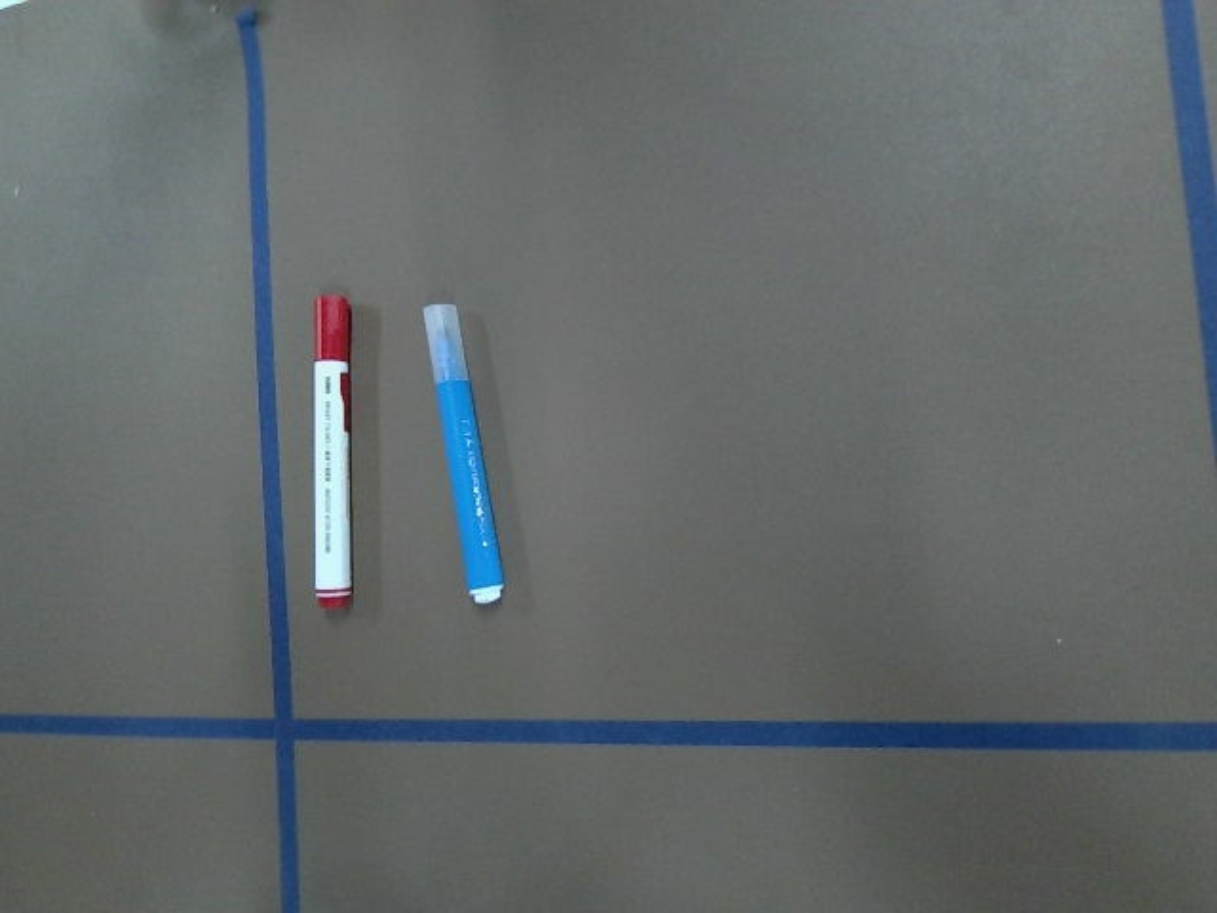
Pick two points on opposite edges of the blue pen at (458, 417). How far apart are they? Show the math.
Real span ~ 13.2 cm
Opposite edges: (440, 305), (489, 601)
Apparent span = sqrt((489 - 440)**2 + (601 - 305)**2) = 300 px
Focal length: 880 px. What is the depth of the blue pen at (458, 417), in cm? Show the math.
Distance from the camera = focal length * real span / apparent span = 880 * 13.2 / 300 = 38.7 cm
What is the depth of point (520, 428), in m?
0.39
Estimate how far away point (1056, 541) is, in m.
0.32
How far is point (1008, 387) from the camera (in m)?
0.33
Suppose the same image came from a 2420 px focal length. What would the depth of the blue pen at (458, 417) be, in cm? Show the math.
Distance from the camera = focal length * real span / apparent span = 2420 * 13.2 / 300 = 106.5 cm
